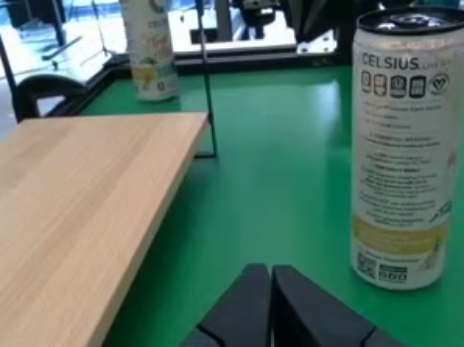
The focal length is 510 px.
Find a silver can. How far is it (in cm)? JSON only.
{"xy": [411, 39], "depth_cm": 23.7}
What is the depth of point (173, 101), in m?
0.697
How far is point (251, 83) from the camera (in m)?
0.733
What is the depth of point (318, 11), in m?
0.490
